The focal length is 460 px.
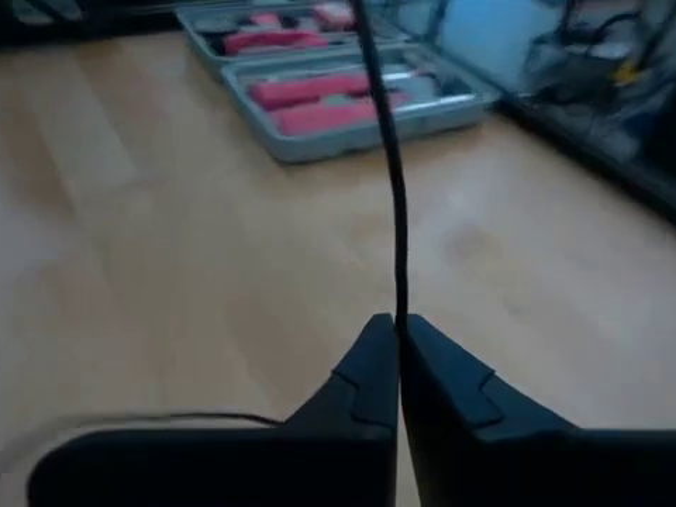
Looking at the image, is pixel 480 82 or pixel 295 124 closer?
pixel 295 124

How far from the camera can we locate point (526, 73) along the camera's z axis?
2.34 metres

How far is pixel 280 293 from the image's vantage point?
248 millimetres

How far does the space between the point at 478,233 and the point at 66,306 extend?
0.787 feet

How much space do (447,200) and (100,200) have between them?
0.23 metres

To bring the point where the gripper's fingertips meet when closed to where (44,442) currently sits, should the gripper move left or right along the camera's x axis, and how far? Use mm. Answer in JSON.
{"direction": "left", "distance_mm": 132}

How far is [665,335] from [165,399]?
10.45 inches

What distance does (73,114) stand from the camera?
0.35 meters

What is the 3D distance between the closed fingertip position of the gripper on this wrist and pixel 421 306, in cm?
14.6

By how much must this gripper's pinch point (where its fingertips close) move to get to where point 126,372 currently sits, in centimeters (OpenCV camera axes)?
(-11.0, 3.5, 10.0)

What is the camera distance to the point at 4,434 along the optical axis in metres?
0.19

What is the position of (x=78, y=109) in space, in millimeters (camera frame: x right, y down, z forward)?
(-199, -111, 356)

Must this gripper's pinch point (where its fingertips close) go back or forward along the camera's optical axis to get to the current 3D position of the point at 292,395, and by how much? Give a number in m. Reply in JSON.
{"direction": "forward", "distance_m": 0.099}

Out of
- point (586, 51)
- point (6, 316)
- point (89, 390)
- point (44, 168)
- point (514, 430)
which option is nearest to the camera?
point (514, 430)

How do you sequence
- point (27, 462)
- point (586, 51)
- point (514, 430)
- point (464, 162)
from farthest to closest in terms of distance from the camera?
1. point (586, 51)
2. point (464, 162)
3. point (27, 462)
4. point (514, 430)

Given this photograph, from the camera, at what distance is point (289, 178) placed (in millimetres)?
320

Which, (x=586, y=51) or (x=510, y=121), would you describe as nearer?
(x=510, y=121)

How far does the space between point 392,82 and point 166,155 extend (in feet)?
0.65

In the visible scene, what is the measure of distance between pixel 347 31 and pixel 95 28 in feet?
0.79

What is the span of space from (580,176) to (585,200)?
0.03 m

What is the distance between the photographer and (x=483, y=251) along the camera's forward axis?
0.938ft

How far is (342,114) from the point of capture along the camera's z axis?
1.105 feet

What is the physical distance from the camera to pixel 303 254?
270mm

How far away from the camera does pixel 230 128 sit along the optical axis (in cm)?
35.6

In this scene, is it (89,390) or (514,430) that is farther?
(89,390)

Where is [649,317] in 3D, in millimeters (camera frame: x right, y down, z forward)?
(182, 37, 258)

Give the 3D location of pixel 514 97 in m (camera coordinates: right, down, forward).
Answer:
(0.157, -0.138, 0.399)
